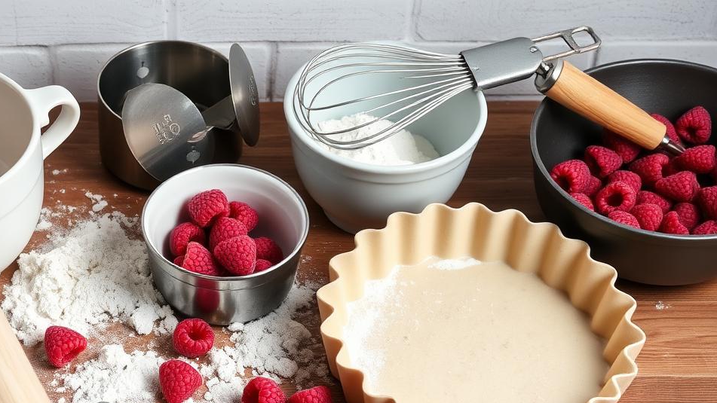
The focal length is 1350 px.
[INFO] the white bowl with flour @ (386, 160) width, estimated: 0.118 m
